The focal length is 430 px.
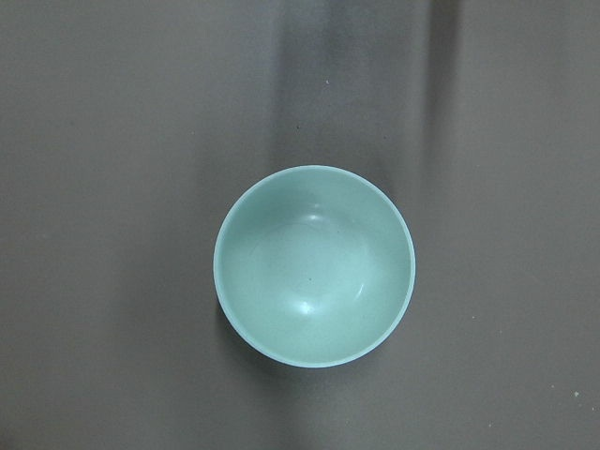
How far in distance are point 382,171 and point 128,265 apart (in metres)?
0.216

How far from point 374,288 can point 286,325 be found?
7.2 cm

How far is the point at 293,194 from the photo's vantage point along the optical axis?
319 mm

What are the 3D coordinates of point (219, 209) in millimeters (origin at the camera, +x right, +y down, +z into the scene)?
(-65, -11, 347)

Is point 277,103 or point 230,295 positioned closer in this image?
point 230,295

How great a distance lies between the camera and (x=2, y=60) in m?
0.352

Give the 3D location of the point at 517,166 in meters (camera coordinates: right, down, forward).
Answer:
(0.175, -0.046, 0.350)

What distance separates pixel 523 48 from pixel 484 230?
15.4 centimetres

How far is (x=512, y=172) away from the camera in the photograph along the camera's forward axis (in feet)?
1.148

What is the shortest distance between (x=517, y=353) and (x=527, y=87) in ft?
0.705

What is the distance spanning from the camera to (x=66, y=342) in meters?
0.339

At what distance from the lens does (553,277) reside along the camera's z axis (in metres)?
0.345

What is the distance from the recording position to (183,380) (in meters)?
0.339

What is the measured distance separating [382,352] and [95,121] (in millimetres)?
295

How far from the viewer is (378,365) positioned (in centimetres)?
34.1

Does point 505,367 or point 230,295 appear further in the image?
point 505,367

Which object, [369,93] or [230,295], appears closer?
[230,295]

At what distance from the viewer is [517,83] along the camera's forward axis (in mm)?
354

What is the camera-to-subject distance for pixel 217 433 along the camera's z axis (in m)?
0.337

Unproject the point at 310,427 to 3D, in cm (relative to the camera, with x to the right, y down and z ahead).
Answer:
(0.7, 15.9, 33.8)

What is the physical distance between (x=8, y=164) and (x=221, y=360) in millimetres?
232
